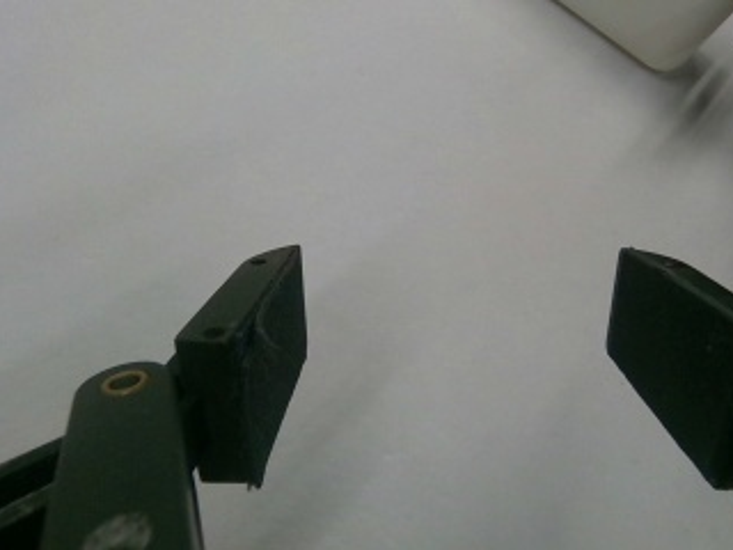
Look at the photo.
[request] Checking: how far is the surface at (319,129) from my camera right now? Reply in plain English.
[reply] Estimated at 21.9 centimeters.
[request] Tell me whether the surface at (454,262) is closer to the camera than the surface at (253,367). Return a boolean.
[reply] false
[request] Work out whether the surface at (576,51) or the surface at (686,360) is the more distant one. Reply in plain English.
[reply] The surface at (576,51), by depth.
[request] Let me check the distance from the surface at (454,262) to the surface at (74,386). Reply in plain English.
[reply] The distance is about 13.5 centimeters.
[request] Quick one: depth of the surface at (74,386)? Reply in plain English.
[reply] Depth: 14.6 centimeters.
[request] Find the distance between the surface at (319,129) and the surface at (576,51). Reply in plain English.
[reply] Estimated: 19.7 centimeters.
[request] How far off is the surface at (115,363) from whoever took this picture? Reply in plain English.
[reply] The depth is 15.2 centimeters.
